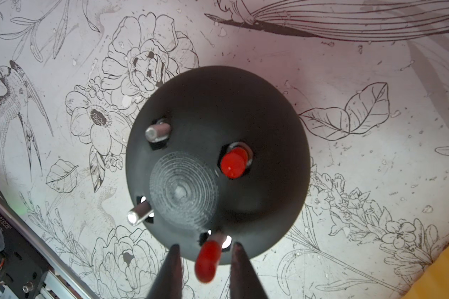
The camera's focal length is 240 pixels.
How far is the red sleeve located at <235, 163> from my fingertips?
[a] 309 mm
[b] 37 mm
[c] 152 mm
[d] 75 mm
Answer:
b
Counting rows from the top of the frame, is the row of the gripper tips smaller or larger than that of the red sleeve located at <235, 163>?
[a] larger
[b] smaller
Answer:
a
